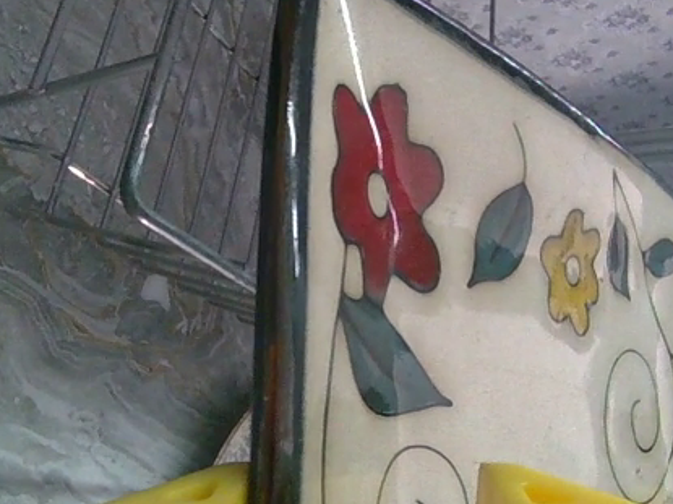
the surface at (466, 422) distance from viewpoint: 12.8 centimetres
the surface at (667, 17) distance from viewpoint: 69.7 centimetres
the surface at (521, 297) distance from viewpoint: 14.9 centimetres
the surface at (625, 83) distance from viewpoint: 81.2 centimetres
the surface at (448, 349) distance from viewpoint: 12.7 centimetres
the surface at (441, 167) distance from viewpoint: 13.0 centimetres
